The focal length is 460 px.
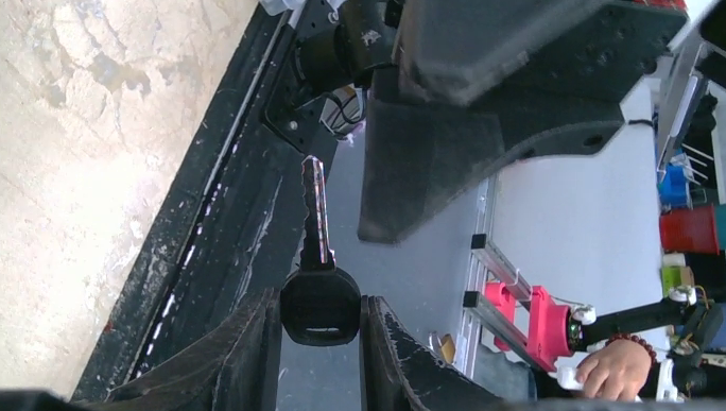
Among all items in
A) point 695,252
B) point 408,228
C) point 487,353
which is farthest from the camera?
point 695,252

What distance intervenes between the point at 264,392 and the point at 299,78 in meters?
0.444

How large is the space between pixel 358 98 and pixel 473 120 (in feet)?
1.394

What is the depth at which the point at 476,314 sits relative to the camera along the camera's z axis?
31.42 inches

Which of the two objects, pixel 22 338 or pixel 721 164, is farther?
pixel 721 164

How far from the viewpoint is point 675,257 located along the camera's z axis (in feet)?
7.688

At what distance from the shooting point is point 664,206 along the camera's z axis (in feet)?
8.487

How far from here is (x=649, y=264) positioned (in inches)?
90.42

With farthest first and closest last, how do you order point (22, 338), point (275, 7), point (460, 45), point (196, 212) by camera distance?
point (275, 7) → point (196, 212) → point (22, 338) → point (460, 45)

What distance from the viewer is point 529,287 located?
1.003 metres

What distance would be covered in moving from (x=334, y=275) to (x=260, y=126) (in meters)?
0.357

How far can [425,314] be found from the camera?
0.678 m

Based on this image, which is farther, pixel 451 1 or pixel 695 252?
pixel 695 252

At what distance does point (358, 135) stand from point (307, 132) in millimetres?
100

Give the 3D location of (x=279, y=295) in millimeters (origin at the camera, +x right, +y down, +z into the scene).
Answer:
(-25, 27, 133)

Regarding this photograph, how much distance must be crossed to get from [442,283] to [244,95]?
436mm

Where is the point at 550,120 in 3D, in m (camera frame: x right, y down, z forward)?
(0.068, -0.031, 0.171)

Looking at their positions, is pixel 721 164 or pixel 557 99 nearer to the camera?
pixel 557 99

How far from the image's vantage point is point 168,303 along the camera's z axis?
1.200 ft

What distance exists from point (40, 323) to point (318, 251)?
10.22 inches

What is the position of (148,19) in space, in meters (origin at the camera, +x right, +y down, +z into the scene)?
(-0.182, -0.157, 0.383)

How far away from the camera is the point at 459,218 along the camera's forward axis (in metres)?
0.808

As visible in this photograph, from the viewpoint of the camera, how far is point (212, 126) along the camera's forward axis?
42.4 centimetres
